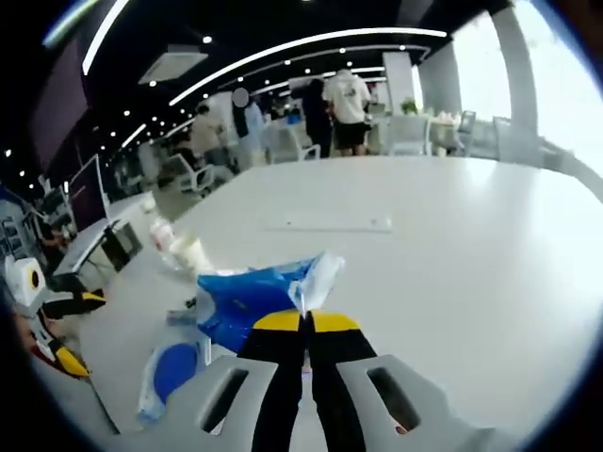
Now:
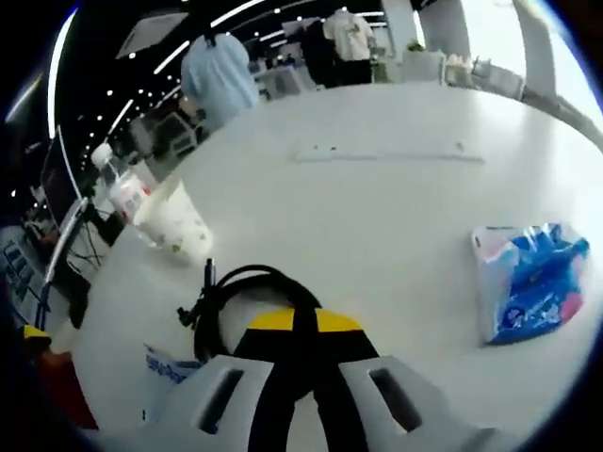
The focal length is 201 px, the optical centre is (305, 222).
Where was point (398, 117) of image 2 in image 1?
[344, 197]
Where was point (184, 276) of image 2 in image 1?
[192, 287]
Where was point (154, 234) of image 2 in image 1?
[181, 261]
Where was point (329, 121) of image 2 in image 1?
[297, 198]
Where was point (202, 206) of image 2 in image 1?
[206, 249]
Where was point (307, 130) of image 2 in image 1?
[280, 205]
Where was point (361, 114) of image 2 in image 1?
[320, 194]
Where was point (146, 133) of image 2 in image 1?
[153, 160]
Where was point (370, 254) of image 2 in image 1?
hidden
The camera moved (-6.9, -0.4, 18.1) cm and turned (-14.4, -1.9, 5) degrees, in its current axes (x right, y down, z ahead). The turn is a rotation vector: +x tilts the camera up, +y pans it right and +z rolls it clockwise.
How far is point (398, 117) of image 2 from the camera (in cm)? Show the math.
In image 1: (344, 197)
Lens distortion: too large to triangulate
Depth ≈ 32.4 cm
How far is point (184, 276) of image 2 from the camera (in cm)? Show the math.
In image 1: (192, 287)
Lens distortion: too large to triangulate
Depth ≈ 18.8 cm
